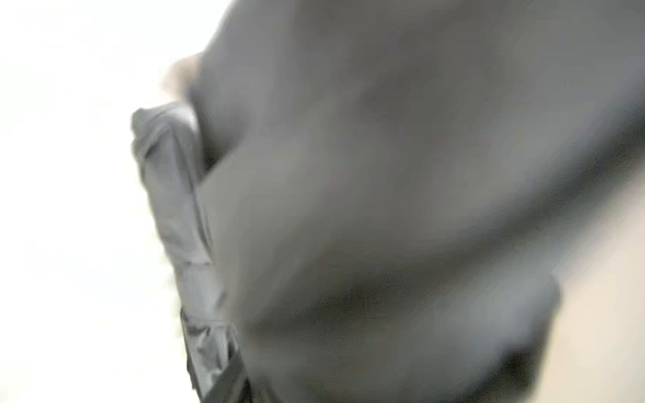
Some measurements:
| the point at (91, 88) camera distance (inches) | 6.3 |
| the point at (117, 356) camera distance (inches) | 7.6 |
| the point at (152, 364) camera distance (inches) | 7.6 |
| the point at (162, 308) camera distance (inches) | 7.2 |
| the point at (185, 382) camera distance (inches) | 7.7 |
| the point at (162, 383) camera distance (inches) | 7.7 |
